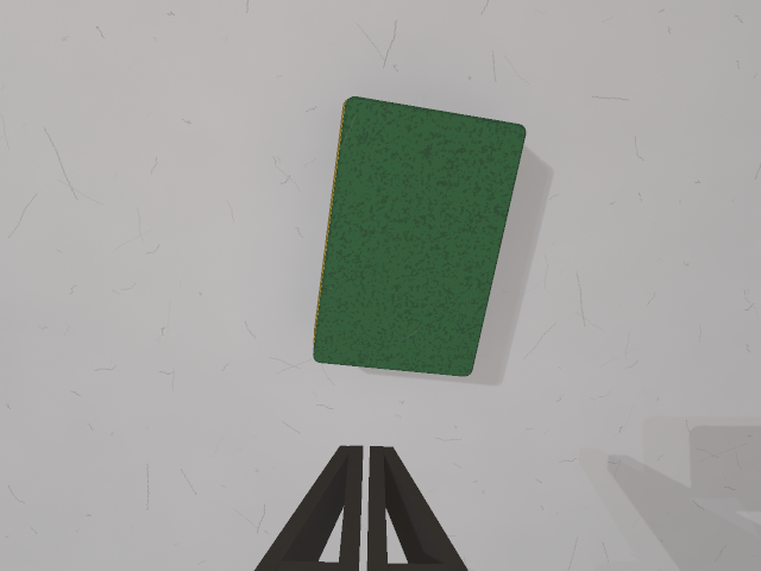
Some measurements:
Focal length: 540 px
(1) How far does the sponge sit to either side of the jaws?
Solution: right by 1.7 cm
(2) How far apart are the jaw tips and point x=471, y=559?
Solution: 26.4 cm
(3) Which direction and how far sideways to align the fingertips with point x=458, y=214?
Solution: right by 3.5 cm
